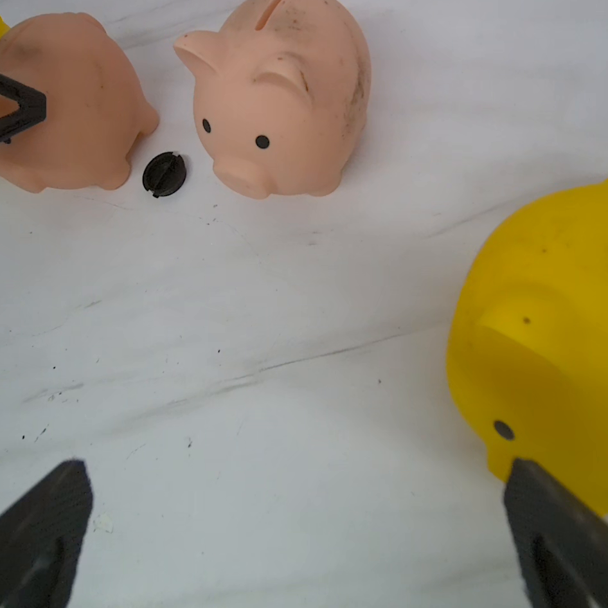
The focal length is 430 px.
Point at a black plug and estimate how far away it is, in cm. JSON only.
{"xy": [164, 173], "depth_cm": 32.9}
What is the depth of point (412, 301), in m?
0.251
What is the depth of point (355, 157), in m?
0.299
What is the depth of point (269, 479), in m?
0.231
